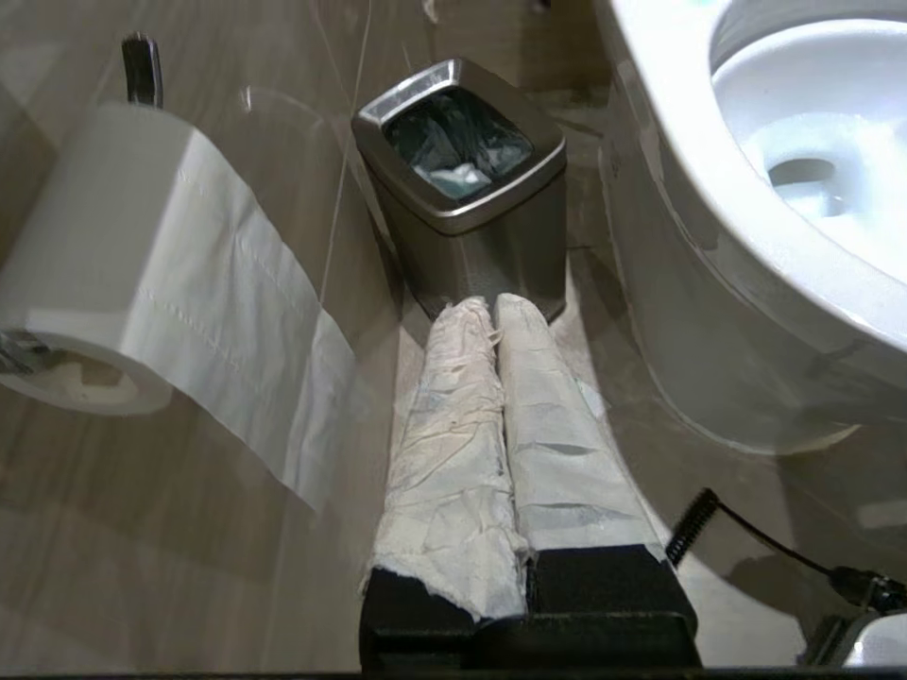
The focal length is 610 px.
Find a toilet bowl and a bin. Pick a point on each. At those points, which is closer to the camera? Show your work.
Toilet bowl: at (818, 144), depth: about 62.3 cm
Bin: at (461, 147), depth: about 80.1 cm
Depths: 62.3 < 80.1
Answer: toilet bowl
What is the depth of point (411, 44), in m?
1.06
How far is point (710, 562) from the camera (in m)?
0.69
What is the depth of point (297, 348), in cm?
31.5
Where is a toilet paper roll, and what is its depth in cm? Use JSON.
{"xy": [154, 281], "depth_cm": 21.2}
